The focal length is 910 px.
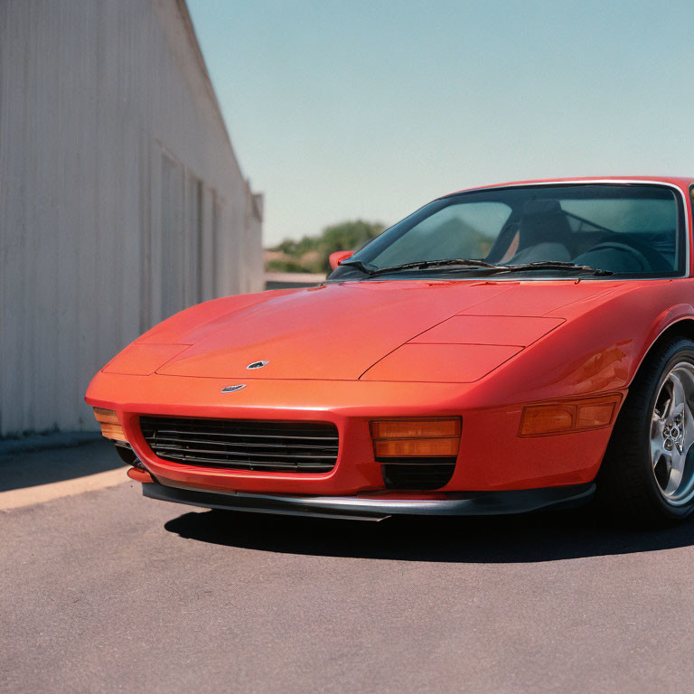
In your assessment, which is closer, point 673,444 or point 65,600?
point 65,600

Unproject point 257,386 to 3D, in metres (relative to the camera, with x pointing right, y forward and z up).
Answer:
(-0.28, 2.82, -0.12)

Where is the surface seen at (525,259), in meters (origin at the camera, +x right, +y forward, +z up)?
(0.73, 3.71, 0.36)

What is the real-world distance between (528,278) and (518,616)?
1.52 m

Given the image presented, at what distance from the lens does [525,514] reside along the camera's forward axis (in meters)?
3.40

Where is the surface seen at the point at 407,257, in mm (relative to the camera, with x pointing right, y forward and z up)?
(277, 4113, 403)

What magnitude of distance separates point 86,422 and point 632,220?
12.8 feet

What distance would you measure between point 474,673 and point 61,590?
1.30 meters

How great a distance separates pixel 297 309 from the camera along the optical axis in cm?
349

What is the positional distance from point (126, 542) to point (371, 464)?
1047 mm

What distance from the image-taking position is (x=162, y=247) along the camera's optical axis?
342 inches

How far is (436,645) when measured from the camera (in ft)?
7.04

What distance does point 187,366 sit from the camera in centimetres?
312

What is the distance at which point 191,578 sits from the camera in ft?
8.91

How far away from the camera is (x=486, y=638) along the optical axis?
2189 mm

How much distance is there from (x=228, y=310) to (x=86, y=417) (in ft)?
8.96

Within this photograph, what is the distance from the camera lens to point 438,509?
8.80ft

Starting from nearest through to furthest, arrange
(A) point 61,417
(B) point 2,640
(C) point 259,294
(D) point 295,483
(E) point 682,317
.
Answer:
(B) point 2,640, (D) point 295,483, (E) point 682,317, (C) point 259,294, (A) point 61,417

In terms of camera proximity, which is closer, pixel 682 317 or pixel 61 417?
pixel 682 317

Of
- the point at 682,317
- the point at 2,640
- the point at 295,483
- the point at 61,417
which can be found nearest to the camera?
the point at 2,640

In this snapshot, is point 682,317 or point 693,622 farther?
point 682,317

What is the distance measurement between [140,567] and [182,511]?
0.75m

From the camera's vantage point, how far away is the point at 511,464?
2705mm
